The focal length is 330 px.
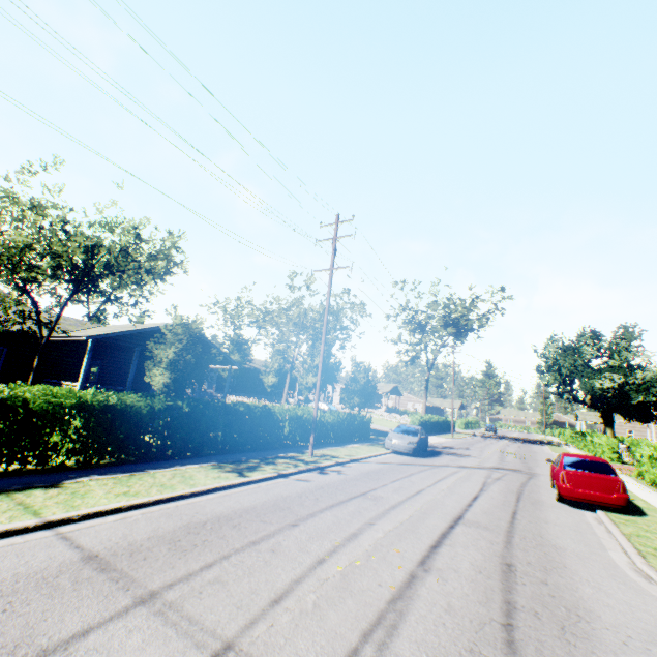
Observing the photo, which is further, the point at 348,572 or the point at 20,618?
the point at 348,572

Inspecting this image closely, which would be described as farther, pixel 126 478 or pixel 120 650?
pixel 126 478

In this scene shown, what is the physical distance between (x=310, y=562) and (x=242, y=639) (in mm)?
1988

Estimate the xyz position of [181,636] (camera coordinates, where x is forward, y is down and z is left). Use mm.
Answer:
(3430, 3220, 1527)

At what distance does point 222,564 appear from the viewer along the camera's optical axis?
4.95 meters

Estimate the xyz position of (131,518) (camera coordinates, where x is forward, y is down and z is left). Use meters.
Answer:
(6.27, 3.64, 3.73)

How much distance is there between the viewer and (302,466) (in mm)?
12367

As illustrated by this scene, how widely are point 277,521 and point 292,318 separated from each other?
14428 millimetres

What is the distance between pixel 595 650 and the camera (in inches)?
154

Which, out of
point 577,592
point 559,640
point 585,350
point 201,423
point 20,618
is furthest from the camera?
point 585,350

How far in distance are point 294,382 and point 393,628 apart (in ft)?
166

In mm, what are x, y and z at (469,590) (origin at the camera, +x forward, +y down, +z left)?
(4961, 3950, -2111)

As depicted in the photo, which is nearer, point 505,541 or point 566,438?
point 505,541

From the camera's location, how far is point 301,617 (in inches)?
155

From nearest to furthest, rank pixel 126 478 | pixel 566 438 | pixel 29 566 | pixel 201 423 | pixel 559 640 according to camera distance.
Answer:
pixel 559 640
pixel 29 566
pixel 126 478
pixel 201 423
pixel 566 438

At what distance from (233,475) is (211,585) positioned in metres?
5.71

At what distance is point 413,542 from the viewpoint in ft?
21.4

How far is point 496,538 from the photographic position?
7.31 m

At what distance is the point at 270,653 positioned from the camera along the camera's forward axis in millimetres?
3336

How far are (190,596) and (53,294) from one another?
44731mm

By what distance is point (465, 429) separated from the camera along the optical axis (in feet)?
209

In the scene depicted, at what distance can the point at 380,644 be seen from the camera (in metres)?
3.63

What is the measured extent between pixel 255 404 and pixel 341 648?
1262cm
